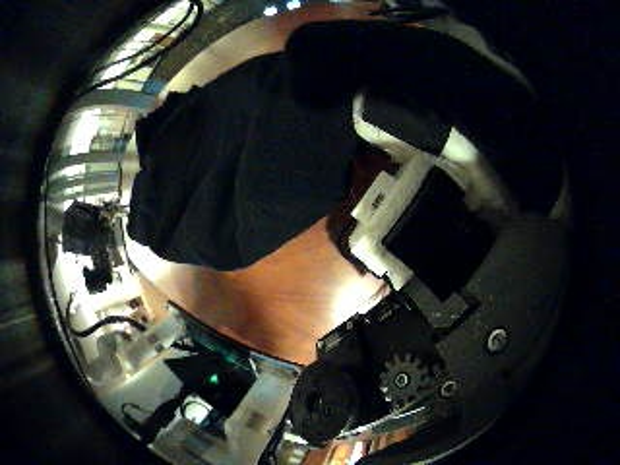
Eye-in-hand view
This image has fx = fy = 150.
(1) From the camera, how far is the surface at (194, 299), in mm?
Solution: Depth: 216 millimeters.
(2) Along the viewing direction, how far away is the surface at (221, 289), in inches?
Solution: It's 7.1 inches away.
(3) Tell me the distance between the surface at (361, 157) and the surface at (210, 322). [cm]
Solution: 34.0 centimeters or so.
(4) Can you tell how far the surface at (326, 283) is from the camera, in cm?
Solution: It's about 12.9 centimeters away.
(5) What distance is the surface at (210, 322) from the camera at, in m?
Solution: That's 0.214 meters.
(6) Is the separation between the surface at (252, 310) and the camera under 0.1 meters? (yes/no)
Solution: no
